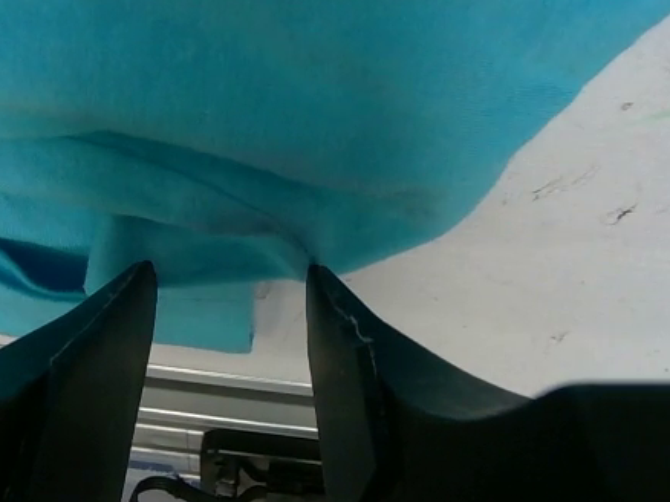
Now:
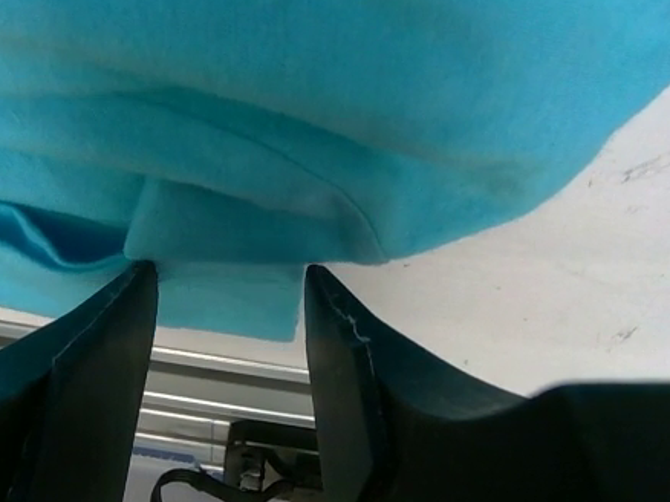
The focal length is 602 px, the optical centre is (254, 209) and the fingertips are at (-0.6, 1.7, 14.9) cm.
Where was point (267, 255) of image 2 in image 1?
[217, 276]
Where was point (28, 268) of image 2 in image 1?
out of view
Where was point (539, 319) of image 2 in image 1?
[477, 325]
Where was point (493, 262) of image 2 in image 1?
[427, 275]
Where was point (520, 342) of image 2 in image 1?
[463, 347]
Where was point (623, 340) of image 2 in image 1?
[557, 342]
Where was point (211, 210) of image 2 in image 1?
[159, 238]
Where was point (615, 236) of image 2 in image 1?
[534, 248]
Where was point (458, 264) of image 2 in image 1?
[395, 278]
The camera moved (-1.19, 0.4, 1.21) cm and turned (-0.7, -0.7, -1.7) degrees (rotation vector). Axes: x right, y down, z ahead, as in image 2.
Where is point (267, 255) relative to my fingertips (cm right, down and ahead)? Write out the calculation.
In image 1: (217, 276)
Lens distortion: small
With the camera's turn undone = (217, 276) rotated by (0.7, 0.7, 1.7) degrees = (223, 268)
Shift in x = 223 − 267 = -44 px
Pixels from centre = 223 − 254 = -31 px
Depth = (focal length × move right − pixels from centre × move ahead) / shift = (602 × (-1.19) − (-31) × 1.21) / (-44) = (-716.38 − (-37.51)) / (-44) = -678.87 / (-44) = 15.4 cm
Right of the camera = (x − centre x) × depth / focal length = (267 − 254) × 15.4 / 602 = 0.3 cm
Down from the camera = (y − centre y) × depth / focal length = (255 − 209) × 15.4 / 602 = 1.2 cm
Offset = (right, down, depth) − fingertips = (0.3, 1.2, 15.4) − (-0.6, 1.7, 14.9) = (0.9, -0.5, 0.5) cm
Is that point where the fingertips would close? maybe
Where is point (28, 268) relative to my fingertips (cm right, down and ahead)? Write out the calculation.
In image 1: out of view, so can't triangulate
Estimated depth ≈ 16.0 cm
Right of the camera = (x − centre x) × depth / focal length = (28 − 254) × 16.0 / 602 = -6.0 cm
Down from the camera = (y − centre y) × depth / focal length = (268 − 209) × 16.0 / 602 = 1.6 cm
Offset = (right, down, depth) − fingertips = (-6.0, 1.6, 16.0) − (-0.6, 1.7, 14.9) = (-5.4, -0.1, 1.1) cm
Is that point where the fingertips would close? no
